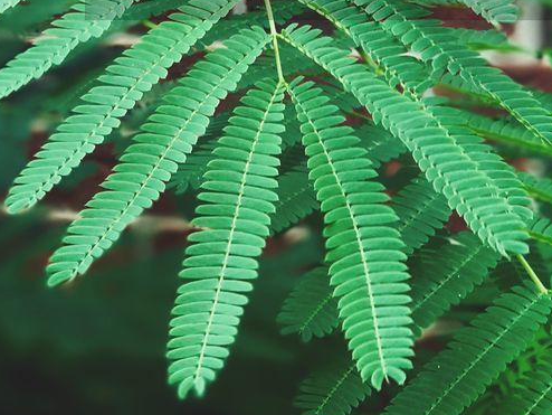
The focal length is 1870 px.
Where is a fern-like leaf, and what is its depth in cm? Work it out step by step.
Pixel: (228, 238)
Edges: (184, 394), (267, 84)
Span in pixels = √((267 - 184)² + (394 - 84)²) = 321 px
Real span ≈ 9.6 cm
Distance from the camera = focal length · real span / span in pixels = 1870 · 9.6 / 321 = 55.9 cm
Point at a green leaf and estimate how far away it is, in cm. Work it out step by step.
Pixel: (357, 238)
Edges: (311, 82), (399, 382)
Span in pixels = √((399 - 311)² + (382 - 82)²) = 313 px
Real span ≈ 9.4 cm
Distance from the camera = focal length · real span / span in pixels = 1870 · 9.4 / 313 = 56.2 cm
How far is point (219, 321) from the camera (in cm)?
54.5
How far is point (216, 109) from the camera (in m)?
0.593
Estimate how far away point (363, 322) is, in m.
0.548
